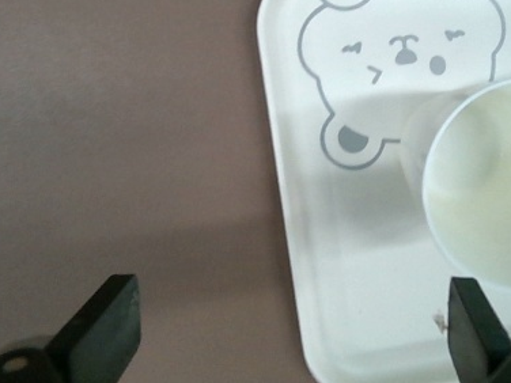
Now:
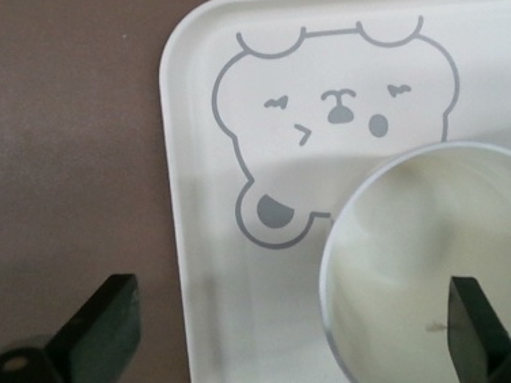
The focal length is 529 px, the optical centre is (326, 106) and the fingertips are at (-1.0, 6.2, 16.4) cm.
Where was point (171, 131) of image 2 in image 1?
[269, 75]
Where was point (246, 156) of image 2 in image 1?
[328, 94]
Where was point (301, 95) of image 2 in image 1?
[372, 41]
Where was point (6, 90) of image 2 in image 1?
[122, 44]
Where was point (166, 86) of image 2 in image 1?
[263, 37]
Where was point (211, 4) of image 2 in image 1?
out of view
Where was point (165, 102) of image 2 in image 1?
[263, 51]
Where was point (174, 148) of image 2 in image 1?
[272, 89]
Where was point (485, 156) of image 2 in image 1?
out of view
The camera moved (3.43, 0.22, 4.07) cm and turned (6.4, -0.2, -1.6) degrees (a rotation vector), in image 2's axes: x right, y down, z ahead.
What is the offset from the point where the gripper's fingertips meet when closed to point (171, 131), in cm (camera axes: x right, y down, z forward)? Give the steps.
In image 1: (269, 75)
Lens distortion: small
Corrected for the turn = (269, 75) rotated by (-6.4, 0.2, 1.6) degrees = (271, 133)
Parallax in x = 271 - 171 = 100 px
Pixels from centre = 271 - 326 = -55 px
Depth = (focal length × move right - pixels from centre × move ahead) / parallax = (529 × 3.43 - (-55) × 4.07) / 100 = (1814.47 - (-223.85)) / 100 = 2038.32 / 100 = 20.4 cm
Right of the camera = (x - centre x) × depth / focal length = (171 - 326) × 20.4 / 529 = -6.0 cm
Down from the camera = (y - centre y) × depth / focal length = (131 - 106) × 20.4 / 529 = 1.0 cm
From the fingertips = (right, down, depth) - fingertips = (-6.0, 1.0, 20.4) - (-1.0, 6.2, 16.4) = (-5.0, -5.2, 4.0) cm
Between the fingers? no
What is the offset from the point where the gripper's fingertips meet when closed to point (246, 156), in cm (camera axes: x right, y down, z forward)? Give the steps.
In image 1: (328, 94)
Lens distortion: small
Corrected for the turn = (328, 94) rotated by (-6.4, 0.2, 1.6) degrees = (329, 153)
Parallax in x = 329 - 246 = 83 px
Pixels from centre = 329 - 326 = 3 px
Depth = (focal length × move right - pixels from centre × move ahead) / parallax = (529 × 3.43 - 3 × 4.07) / 83 = (1814.47 - 12.21) / 83 = 1802.26 / 83 = 21.7 cm
Right of the camera = (x - centre x) × depth / focal length = (246 - 326) × 21.7 / 529 = -3.3 cm
Down from the camera = (y - centre y) × depth / focal length = (156 - 106) × 21.7 / 529 = 2.1 cm
From the fingertips = (right, down, depth) - fingertips = (-3.3, 2.1, 21.7) - (-1.0, 6.2, 16.4) = (-2.3, -4.1, 5.3) cm
Between the fingers? no
